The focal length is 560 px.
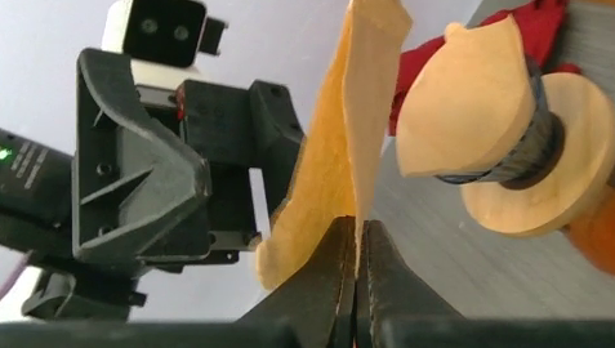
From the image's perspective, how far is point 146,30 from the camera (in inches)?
12.51

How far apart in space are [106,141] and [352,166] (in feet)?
0.527

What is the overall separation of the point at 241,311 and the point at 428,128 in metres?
0.623

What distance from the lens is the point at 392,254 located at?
11.3cm

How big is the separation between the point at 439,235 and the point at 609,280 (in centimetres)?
21.4

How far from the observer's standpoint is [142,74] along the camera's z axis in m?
0.317

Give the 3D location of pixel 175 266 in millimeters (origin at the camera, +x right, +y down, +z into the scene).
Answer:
(-64, 46, 286)

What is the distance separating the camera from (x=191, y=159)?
206mm

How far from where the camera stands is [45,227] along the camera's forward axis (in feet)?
1.072

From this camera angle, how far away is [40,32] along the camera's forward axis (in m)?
0.680

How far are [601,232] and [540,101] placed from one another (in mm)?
142

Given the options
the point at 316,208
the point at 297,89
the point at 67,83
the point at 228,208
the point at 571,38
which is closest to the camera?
the point at 316,208

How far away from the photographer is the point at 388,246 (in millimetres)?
119

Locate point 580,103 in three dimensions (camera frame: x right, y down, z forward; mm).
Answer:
(177, -45, 341)

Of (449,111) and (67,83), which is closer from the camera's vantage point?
(449,111)

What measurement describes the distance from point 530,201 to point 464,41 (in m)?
0.110

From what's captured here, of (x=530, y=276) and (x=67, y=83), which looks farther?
(x=67, y=83)

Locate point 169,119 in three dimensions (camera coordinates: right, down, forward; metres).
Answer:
(-0.070, -0.029, 0.298)

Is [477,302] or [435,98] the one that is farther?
[477,302]

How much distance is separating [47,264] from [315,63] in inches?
19.42

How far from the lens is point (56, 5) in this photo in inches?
26.47

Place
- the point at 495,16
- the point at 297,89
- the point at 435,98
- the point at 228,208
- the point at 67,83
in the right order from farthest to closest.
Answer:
the point at 297,89 → the point at 67,83 → the point at 495,16 → the point at 435,98 → the point at 228,208

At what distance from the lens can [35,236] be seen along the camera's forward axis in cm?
33.1
